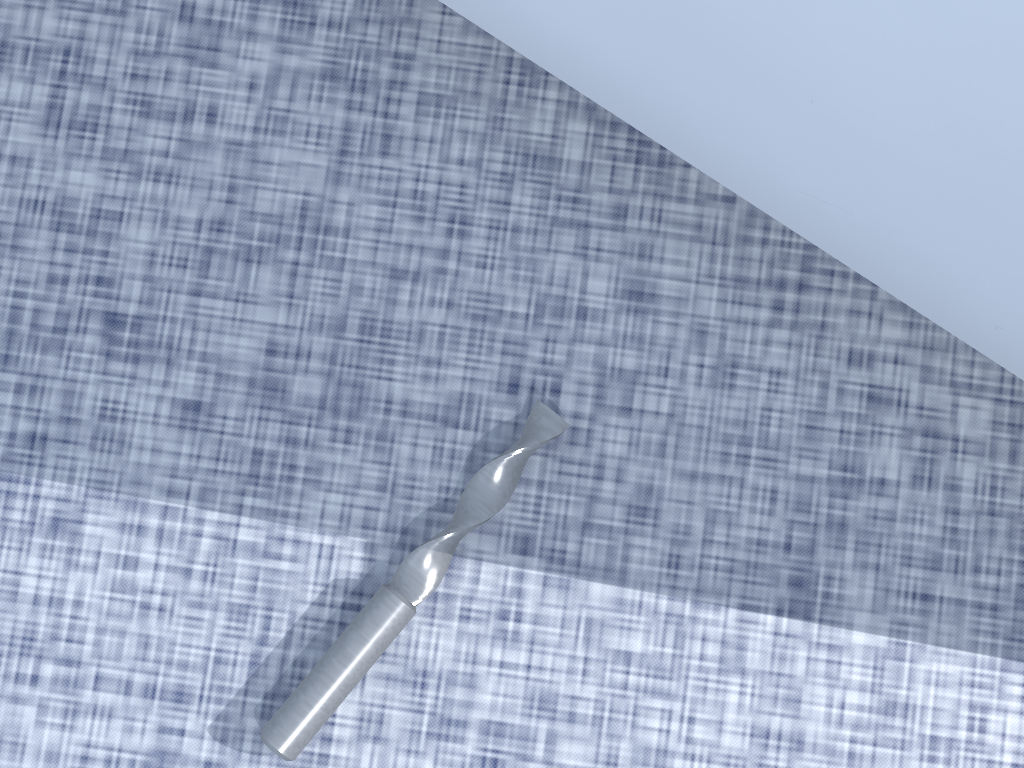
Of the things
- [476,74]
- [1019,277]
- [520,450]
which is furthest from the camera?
[476,74]

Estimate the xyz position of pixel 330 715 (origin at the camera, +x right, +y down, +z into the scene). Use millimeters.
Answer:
(-37, 67, 336)

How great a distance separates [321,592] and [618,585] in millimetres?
62

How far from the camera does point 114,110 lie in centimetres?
36.1

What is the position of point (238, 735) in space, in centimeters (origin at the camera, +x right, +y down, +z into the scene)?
(-5.6, 7.2, 34.1)

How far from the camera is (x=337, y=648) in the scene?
0.34m

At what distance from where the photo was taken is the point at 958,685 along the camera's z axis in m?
0.34

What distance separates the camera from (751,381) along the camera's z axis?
353 millimetres

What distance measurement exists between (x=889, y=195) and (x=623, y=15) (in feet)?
0.20

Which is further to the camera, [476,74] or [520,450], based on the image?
[476,74]

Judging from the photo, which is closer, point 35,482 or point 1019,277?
point 1019,277

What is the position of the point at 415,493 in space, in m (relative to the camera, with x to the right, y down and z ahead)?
(-0.020, 0.023, 0.349)

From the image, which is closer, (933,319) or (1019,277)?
(1019,277)

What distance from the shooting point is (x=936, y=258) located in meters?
0.32

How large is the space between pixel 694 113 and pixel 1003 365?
87 millimetres

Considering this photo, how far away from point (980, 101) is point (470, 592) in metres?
0.15

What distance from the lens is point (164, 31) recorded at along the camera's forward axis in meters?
0.36

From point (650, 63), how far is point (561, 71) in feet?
0.13

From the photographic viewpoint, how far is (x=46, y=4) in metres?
0.36

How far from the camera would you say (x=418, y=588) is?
33.9 cm

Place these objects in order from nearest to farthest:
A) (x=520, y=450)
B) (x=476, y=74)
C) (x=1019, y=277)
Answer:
(x=1019, y=277) → (x=520, y=450) → (x=476, y=74)

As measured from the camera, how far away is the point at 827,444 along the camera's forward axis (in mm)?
351

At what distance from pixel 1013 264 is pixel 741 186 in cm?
7.0
